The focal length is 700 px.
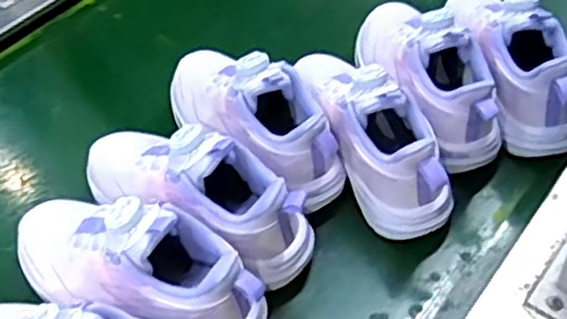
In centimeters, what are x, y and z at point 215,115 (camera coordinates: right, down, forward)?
(-5.9, -3.8, 61.1)

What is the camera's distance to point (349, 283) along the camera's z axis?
22.36 inches

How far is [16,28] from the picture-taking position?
79.5cm

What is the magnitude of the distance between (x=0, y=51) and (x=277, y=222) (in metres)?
0.443

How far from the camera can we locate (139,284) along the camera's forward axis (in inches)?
18.71

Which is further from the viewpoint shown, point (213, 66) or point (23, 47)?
point (23, 47)

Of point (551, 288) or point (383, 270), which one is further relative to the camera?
point (383, 270)

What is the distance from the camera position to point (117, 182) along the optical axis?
577 mm

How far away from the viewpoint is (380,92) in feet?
1.829

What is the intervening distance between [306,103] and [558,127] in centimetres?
21.4

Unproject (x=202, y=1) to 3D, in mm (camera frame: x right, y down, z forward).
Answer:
(-97, -188, 827)

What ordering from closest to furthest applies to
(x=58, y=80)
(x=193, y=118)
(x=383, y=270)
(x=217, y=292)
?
(x=217, y=292), (x=383, y=270), (x=193, y=118), (x=58, y=80)

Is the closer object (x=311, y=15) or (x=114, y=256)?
(x=114, y=256)

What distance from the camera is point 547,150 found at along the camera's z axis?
2.021 feet

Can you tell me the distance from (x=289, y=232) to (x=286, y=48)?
29.3cm

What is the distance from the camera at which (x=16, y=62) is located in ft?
2.522

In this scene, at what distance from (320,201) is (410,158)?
99 millimetres

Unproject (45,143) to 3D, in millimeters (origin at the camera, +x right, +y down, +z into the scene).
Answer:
(-239, -16, 698)

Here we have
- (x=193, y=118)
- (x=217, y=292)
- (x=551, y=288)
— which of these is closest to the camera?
(x=217, y=292)

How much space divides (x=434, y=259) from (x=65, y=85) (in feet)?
1.406

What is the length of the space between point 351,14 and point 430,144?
32.8 cm

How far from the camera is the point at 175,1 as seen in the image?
82.8 centimetres

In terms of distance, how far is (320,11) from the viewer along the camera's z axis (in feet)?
2.627
